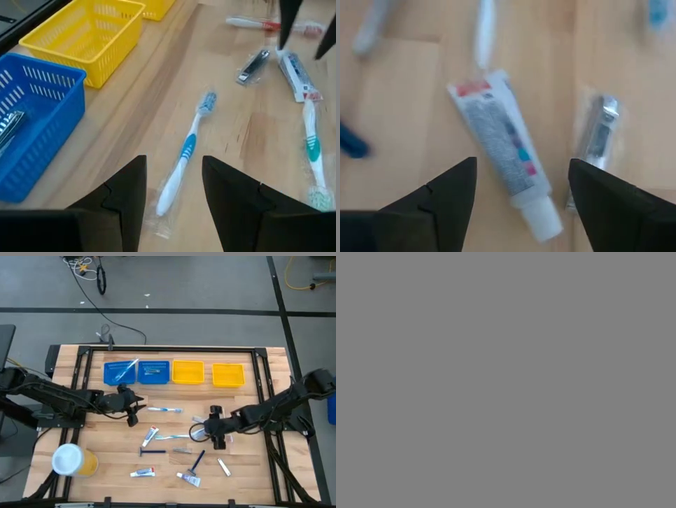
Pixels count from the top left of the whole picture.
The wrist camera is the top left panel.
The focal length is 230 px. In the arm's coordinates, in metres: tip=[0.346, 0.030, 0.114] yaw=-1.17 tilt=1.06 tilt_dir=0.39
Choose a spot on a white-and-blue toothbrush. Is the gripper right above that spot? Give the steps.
White-and-blue toothbrush: at (185, 158)
Going straight down, the gripper lands at: (165, 237)
Error right in the picture: about 0.021 m
Error up in the picture: about 0.073 m
Picture right, in the arm's axes = (cos(yaw), sin(yaw)) = (cos(-1.17), sin(-1.17)) = (0.390, -0.921)
Picture up, in the arm's axes = (-sin(yaw), cos(yaw)) = (0.921, 0.390)
Move = error right * picture right + error up * picture up = 0.021 * (0.390, -0.921) + 0.073 * (0.921, 0.390) = (0.075, 0.009) m
New position = tip + move = (0.346, 0.030) + (0.075, 0.009) = (0.421, 0.039) m
Length of the move = sqrt(0.075^2 + 0.009^2) = 0.076 m
Lined up (within 0.02 m)? 0.076 >= 0.02, so no
